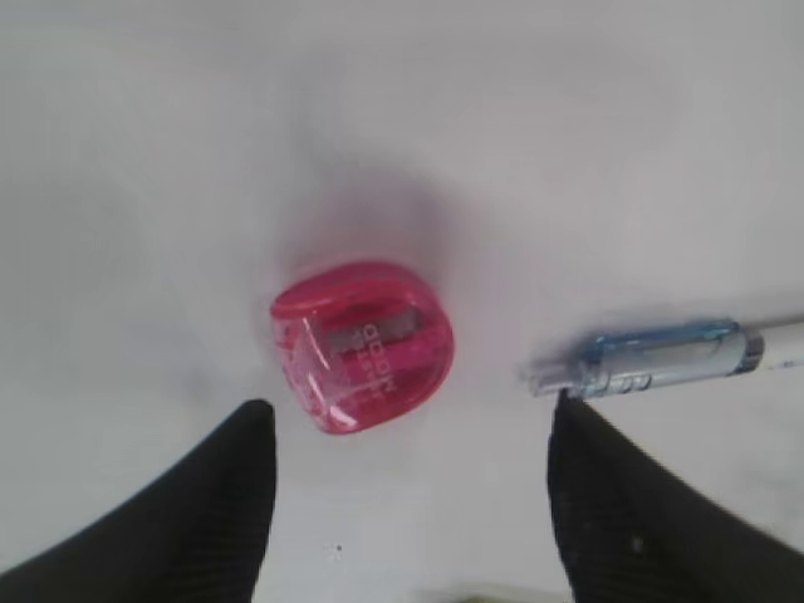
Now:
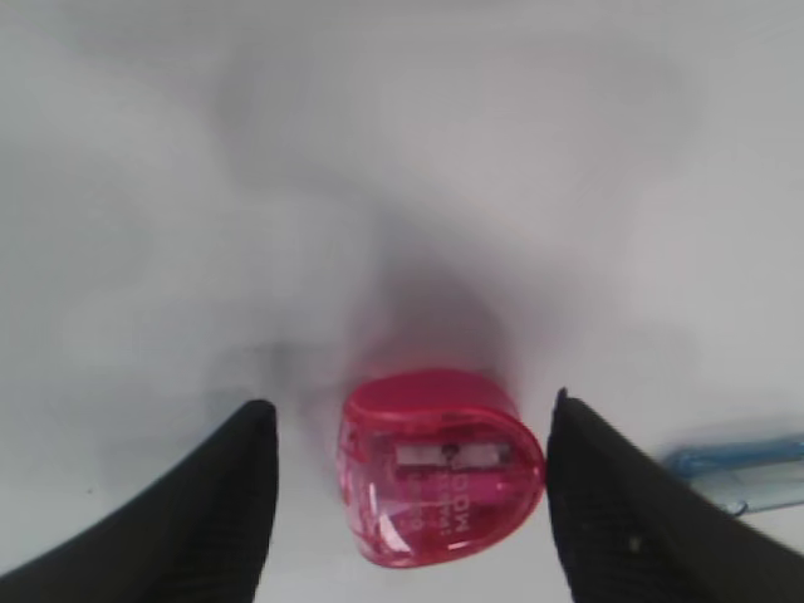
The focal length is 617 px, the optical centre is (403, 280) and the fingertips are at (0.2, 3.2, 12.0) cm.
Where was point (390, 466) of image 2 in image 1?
[322, 347]
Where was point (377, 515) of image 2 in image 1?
[320, 393]
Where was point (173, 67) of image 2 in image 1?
out of view
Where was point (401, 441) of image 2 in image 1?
[328, 324]
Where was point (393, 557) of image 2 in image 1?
[340, 425]
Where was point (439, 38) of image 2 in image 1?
out of view
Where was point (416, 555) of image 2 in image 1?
[358, 421]
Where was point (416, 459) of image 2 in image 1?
[342, 339]
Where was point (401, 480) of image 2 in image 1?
[333, 359]
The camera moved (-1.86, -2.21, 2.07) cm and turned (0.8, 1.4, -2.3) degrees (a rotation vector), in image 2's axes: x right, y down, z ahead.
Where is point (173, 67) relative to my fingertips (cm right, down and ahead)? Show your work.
Same point in image 1: out of view, so can't triangulate
Estimated depth: about 10.4 cm
Right of the camera = (x - centre x) * depth / focal length = (173 - 403) * 10.4 / 617 = -3.9 cm
Down from the camera = (y - centre y) * depth / focal length = (67 - 280) * 10.4 / 617 = -3.6 cm
Offset = (right, down, depth) - fingertips = (-3.9, -3.6, 10.4) - (0.2, 3.2, 12.0) = (-4.1, -6.8, -1.6) cm
Between the fingers? no
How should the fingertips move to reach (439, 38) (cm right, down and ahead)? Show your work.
Same point in image 1: out of view, so can't triangulate
Estimated depth: about 10.9 cm
Right of the camera = (x - centre x) * depth / focal length = (439 - 403) * 10.9 / 617 = 0.6 cm
Down from the camera = (y - centre y) * depth / focal length = (38 - 280) * 10.9 / 617 = -4.3 cm
Offset = (right, down, depth) - fingertips = (0.6, -4.3, 10.9) - (0.2, 3.2, 12.0) = (0.4, -7.5, -1.1) cm
Between the fingers? no
